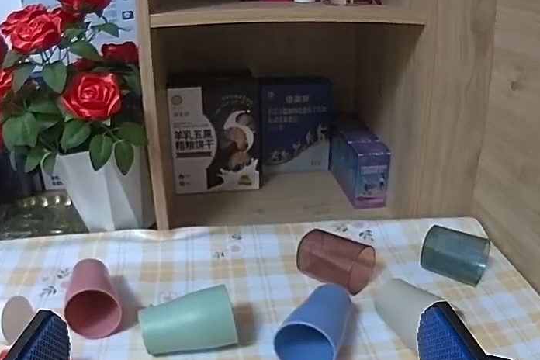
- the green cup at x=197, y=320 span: 10.5 cm.
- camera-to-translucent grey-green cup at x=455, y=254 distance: 62.7 cm.
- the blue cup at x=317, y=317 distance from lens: 49.1 cm.
